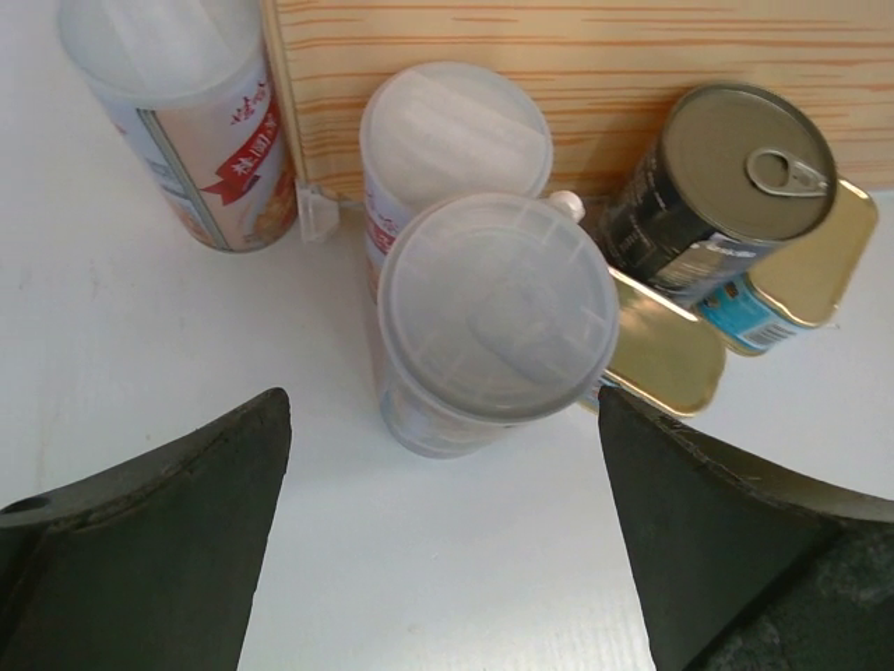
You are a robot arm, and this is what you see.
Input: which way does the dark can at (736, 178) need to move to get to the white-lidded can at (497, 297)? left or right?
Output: left
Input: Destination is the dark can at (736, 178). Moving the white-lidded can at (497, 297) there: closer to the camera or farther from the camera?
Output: farther
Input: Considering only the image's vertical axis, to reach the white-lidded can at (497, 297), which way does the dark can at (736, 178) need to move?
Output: down
